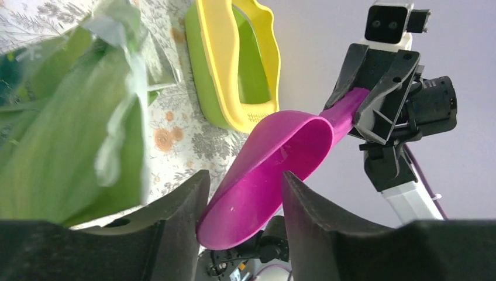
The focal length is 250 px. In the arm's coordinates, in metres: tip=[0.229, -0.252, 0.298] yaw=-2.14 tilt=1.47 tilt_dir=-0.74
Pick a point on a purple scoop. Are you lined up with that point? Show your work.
Purple scoop: at (236, 220)
Going straight down, the gripper lands at: (33, 223)
Offset right in the picture ≈ 0.016 m
Offset up in the picture ≈ -0.022 m
Picture right, in the arm's axes = (cos(yaw), sin(yaw)) = (cos(-2.14), sin(-2.14)) = (-0.539, -0.842)
Picture up, in the arm's axes = (-sin(yaw), cos(yaw)) = (0.842, -0.539)
Move = offset right * picture right + offset up * picture up = 0.016 * (-0.539, -0.842) + (-0.022) * (0.842, -0.539) = (-0.027, -0.002) m
Target = tip + move = (0.229, -0.252) + (-0.027, -0.002) = (0.202, -0.254) m
Distance to move = sqrt((-0.027)^2 + (-0.002)^2) = 0.027 m
Lined up (within 0.02 m)? 0.027 >= 0.02, so no
